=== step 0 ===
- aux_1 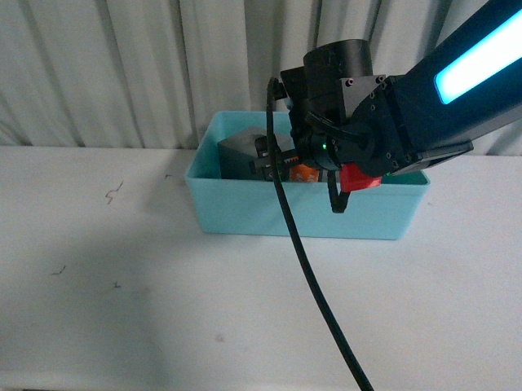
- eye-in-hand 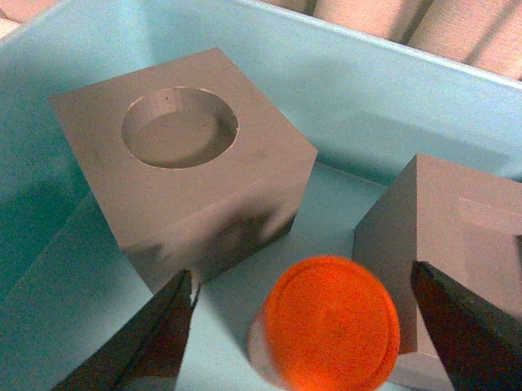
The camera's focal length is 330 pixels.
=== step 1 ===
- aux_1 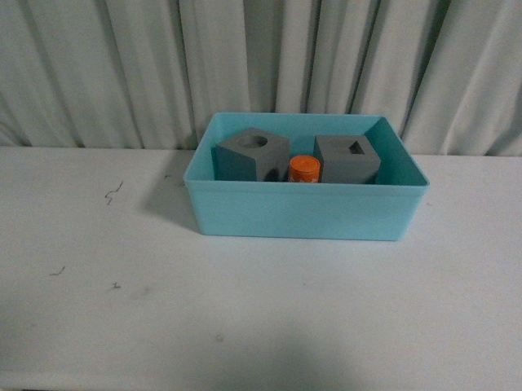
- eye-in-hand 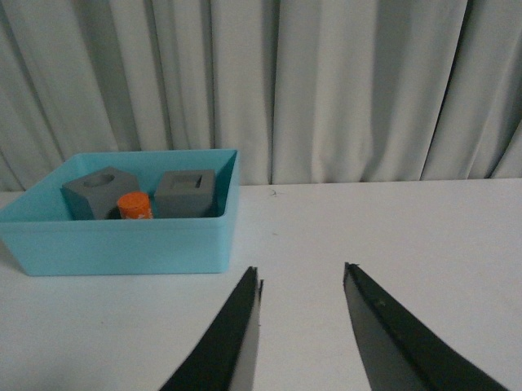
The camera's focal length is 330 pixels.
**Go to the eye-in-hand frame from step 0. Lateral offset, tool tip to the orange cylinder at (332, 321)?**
The lateral shift required before the jaws line up with the orange cylinder at (332, 321) is 1.6cm right.

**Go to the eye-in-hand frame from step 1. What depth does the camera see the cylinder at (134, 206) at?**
Relative to the camera, the cylinder at (134, 206) sits at a depth of 48.3cm.

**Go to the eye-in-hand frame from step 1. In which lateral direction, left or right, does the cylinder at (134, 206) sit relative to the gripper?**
To grasp the cylinder at (134, 206), the jaws have to slide left.

